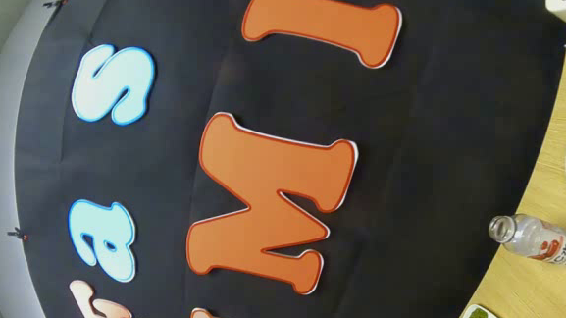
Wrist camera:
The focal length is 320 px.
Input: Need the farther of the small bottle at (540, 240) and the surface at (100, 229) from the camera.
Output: the surface at (100, 229)
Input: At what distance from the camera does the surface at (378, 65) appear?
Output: 563 millimetres
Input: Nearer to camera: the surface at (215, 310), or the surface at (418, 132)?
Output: the surface at (418, 132)
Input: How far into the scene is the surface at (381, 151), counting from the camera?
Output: 585 millimetres
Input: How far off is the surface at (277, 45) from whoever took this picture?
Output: 580 millimetres
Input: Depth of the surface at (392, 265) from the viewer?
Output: 612 millimetres
